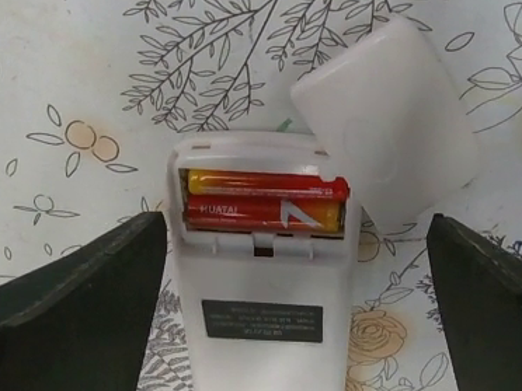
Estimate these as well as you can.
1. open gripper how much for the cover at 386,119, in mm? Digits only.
36
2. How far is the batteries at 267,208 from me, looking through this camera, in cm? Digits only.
15.2
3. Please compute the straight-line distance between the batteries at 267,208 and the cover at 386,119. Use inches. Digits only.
1.6
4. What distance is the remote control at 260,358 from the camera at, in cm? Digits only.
17.9
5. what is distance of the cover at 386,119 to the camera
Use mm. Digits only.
142
